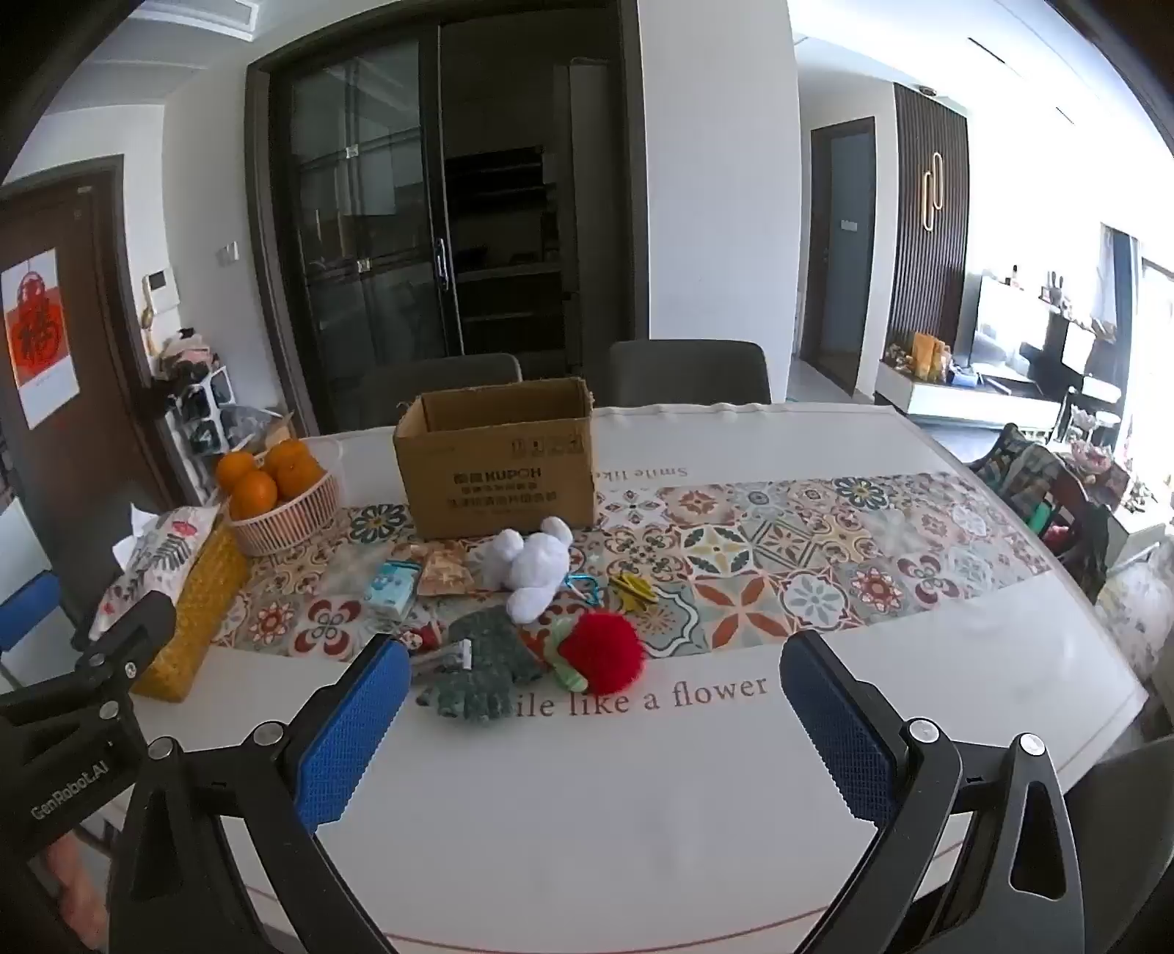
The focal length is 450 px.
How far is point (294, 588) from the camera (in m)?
0.50
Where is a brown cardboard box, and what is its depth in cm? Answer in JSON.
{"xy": [491, 459], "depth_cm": 50.6}
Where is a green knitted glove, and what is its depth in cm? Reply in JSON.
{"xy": [478, 693], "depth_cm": 35.2}
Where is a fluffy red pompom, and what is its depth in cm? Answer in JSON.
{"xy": [601, 647], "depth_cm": 36.9}
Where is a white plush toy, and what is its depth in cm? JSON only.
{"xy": [532, 568], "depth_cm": 45.5}
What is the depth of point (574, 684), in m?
0.35
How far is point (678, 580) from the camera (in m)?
0.50
